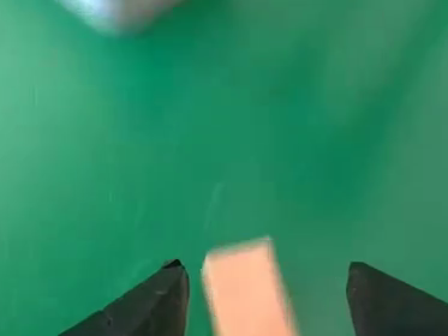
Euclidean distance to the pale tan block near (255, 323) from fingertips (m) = 0.06
